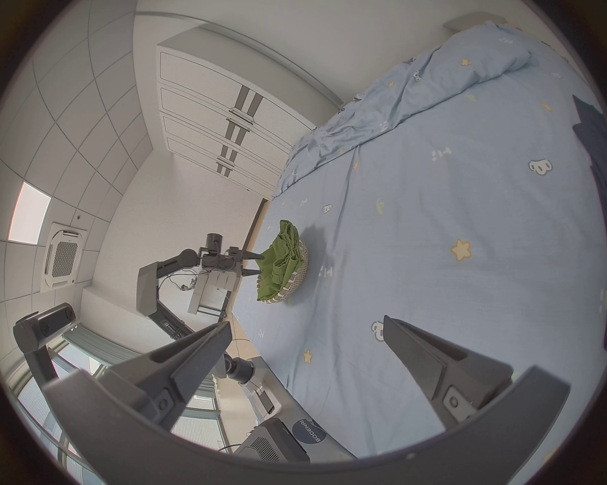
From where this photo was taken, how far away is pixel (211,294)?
304 cm.

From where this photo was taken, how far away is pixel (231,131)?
133 cm.

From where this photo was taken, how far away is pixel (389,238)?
34 cm.

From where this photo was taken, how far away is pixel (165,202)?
269 cm.

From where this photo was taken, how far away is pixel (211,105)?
104 cm.

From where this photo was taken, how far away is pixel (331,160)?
73 cm.

